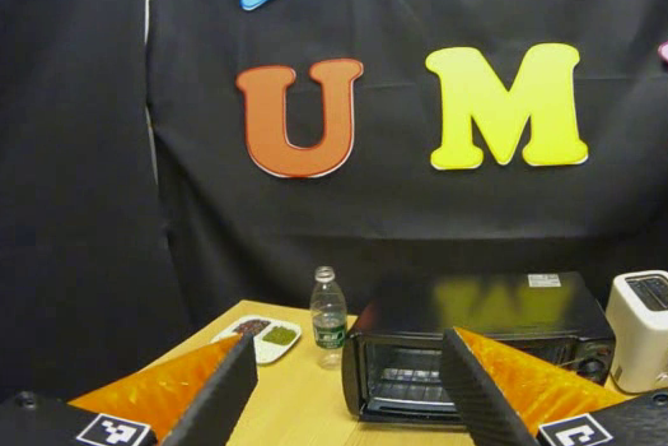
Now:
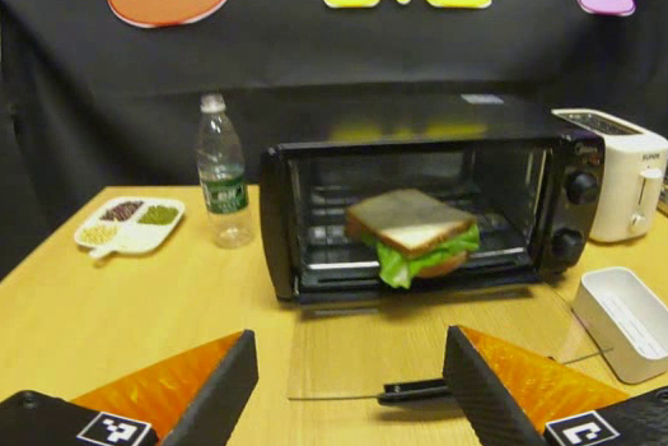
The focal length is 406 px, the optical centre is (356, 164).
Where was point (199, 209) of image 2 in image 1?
[310, 337]
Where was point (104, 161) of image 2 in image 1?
[245, 279]
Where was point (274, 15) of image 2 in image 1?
[388, 174]
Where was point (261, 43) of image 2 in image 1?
[379, 198]
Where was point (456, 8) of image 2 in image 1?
[553, 166]
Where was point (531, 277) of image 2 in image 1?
hidden
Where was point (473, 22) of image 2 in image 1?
[570, 177]
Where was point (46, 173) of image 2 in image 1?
[194, 284]
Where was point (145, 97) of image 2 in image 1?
[280, 232]
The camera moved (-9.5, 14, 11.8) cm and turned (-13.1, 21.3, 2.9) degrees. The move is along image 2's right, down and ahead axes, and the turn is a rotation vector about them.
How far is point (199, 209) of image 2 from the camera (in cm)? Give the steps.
Same point in image 1: (310, 337)
Lens distortion: too large to triangulate
Depth ≈ 60.7 cm
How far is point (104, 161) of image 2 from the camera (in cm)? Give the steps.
Same point in image 1: (245, 279)
Lens distortion: too large to triangulate
Depth ≈ 72.1 cm
